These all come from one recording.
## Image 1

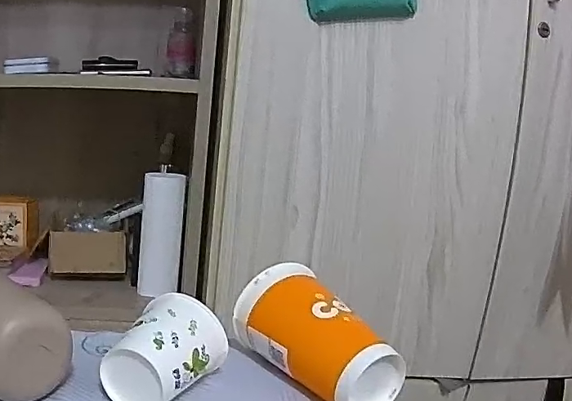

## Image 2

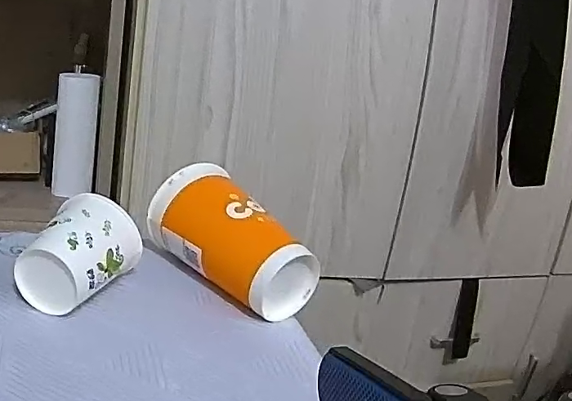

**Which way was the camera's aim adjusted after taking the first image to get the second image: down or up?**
Down.

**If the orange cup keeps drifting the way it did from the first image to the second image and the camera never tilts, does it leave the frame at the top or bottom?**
Top.

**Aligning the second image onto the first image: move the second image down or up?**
Down.

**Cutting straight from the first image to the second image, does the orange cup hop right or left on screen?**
Left.

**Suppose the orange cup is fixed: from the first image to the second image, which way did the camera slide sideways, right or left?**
Right.

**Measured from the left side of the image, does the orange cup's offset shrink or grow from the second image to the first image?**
Grow.

